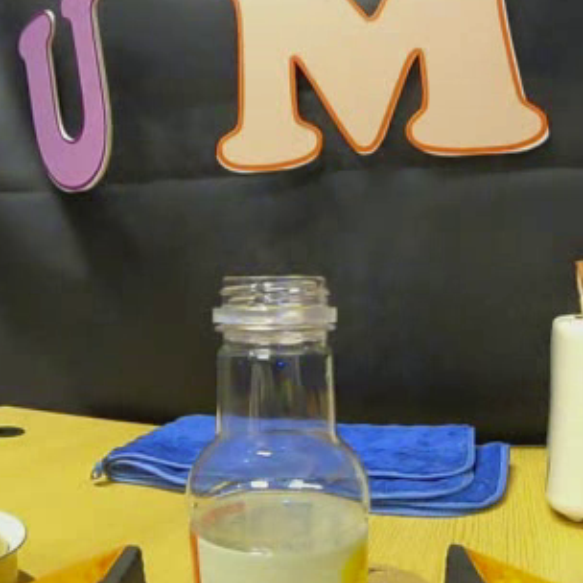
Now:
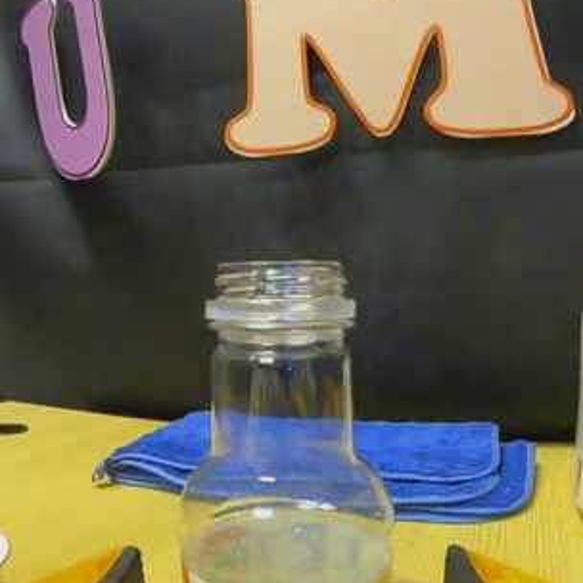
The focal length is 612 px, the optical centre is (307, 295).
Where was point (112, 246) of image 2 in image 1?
[106, 257]
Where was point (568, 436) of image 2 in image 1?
[540, 438]
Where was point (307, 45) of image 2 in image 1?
[296, 65]
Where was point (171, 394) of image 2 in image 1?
[164, 400]
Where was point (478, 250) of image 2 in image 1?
[456, 262]
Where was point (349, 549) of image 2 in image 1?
[333, 522]
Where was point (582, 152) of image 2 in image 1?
[555, 169]
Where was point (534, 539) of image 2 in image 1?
[506, 532]
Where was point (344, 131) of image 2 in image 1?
[329, 149]
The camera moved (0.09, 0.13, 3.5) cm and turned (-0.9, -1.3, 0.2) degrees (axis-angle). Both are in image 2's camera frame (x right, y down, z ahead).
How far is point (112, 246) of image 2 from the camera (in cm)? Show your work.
Same point in image 1: (106, 257)
Lens distortion: too large to triangulate
Depth by eye ≈ 75.7 cm
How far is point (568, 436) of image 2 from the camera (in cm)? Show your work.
Same point in image 1: (540, 438)
Lens distortion: too large to triangulate
Depth by eye ≈ 57.5 cm
